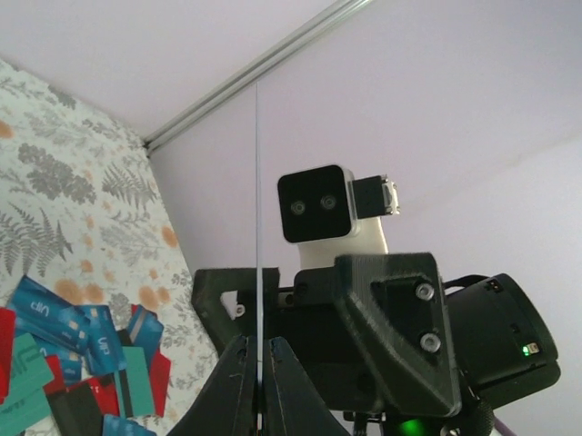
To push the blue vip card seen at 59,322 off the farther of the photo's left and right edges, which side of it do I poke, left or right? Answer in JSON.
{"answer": "left"}
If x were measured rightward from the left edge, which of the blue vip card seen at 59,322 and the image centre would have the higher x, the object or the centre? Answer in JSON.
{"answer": "the centre"}
